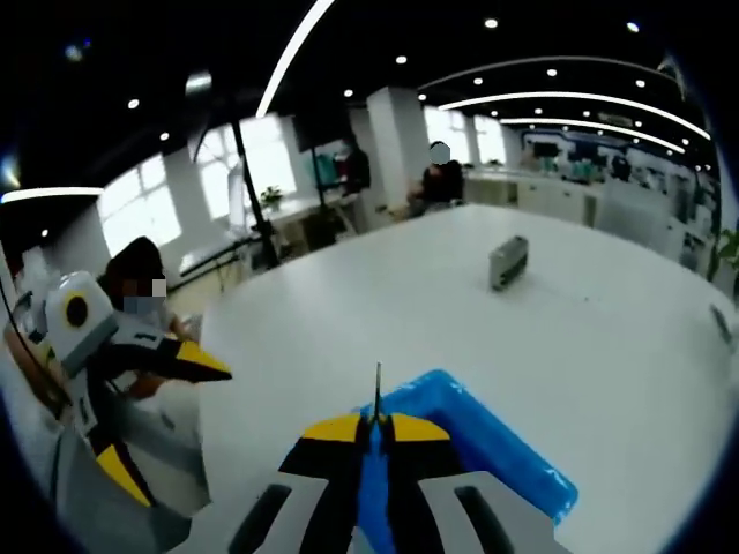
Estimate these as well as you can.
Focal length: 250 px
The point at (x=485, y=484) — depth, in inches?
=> 1.8
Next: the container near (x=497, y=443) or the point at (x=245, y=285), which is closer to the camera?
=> container near (x=497, y=443)
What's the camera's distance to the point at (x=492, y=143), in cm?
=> 466.8
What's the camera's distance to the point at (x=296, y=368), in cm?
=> 31.5
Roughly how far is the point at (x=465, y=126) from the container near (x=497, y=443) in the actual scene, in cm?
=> 598.3
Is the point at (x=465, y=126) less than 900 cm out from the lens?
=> yes
